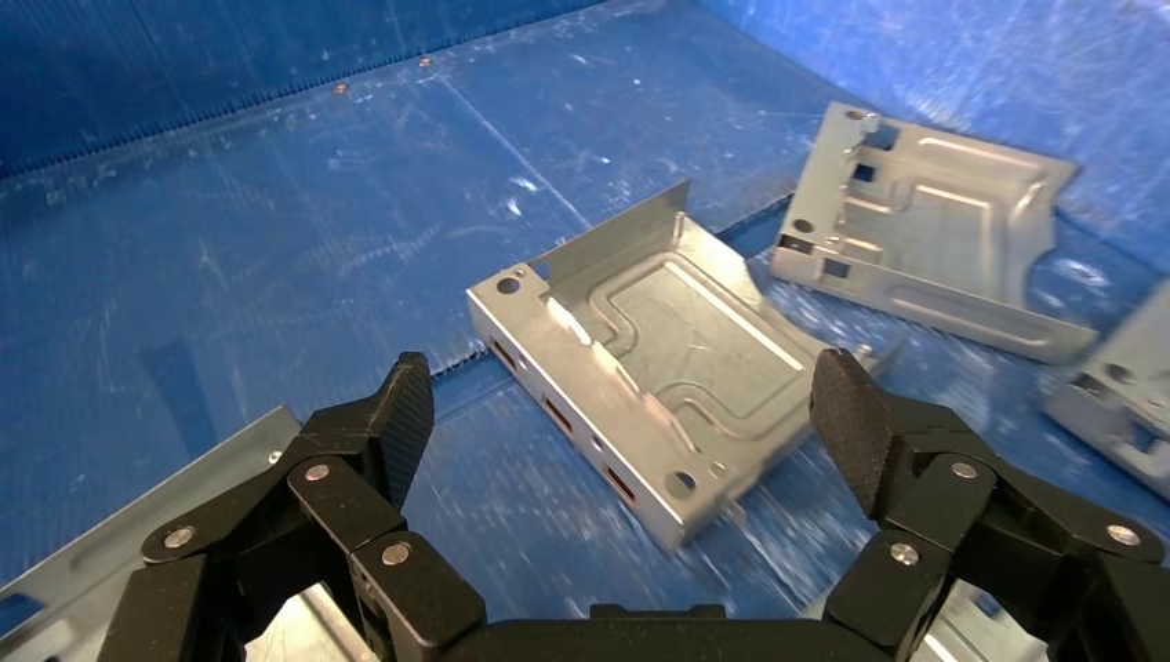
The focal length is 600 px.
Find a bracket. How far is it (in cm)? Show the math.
Location: (643, 341)
Edge pixels: (568, 243), (764, 469)
Size in pixels = √((764 − 568)² + (469 − 243)²) = 299 px
Physical size ≈ 11.7 cm
Depth = focal length × physical size / size in pixels = 600 × 11.7 / 299 = 23.5 cm
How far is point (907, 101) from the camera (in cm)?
32.6
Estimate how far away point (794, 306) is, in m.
0.255
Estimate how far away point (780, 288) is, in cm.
26.2
